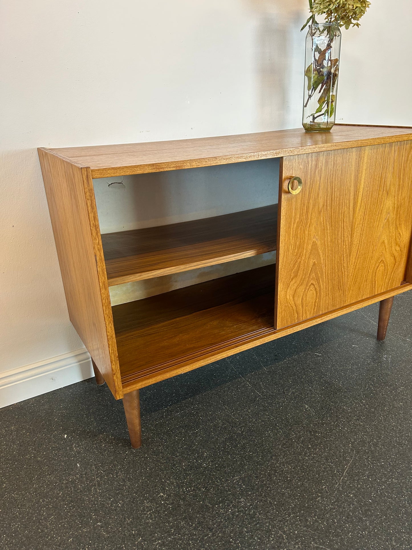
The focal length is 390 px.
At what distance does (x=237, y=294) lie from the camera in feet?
3.99

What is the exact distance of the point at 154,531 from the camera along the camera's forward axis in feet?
2.51

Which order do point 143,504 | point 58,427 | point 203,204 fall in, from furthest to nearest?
point 203,204
point 58,427
point 143,504

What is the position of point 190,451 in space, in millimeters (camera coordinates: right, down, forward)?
(-36, 425, 943)

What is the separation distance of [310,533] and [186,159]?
29.5 inches

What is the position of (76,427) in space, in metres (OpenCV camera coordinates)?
(-0.34, 0.40, 1.03)

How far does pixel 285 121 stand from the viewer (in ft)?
4.41

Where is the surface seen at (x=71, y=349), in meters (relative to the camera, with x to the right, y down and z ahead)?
(-0.41, 0.23, 1.20)

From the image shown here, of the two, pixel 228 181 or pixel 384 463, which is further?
pixel 228 181

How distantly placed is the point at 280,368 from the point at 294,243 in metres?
0.48

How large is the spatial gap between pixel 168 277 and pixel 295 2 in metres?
0.96

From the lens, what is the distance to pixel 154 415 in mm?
1063

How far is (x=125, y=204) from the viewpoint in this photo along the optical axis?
1143 millimetres

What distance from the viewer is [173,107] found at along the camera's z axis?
113 centimetres

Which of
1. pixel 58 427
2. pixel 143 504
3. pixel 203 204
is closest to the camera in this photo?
pixel 143 504

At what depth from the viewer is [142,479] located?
0.88 meters

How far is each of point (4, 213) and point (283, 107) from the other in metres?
0.94

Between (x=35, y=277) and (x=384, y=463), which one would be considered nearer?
(x=384, y=463)

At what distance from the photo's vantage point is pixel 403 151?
3.38ft

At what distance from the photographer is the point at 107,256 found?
94 cm

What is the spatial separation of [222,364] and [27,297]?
2.04 ft

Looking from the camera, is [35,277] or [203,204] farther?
[203,204]

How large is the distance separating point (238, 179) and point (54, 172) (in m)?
0.65
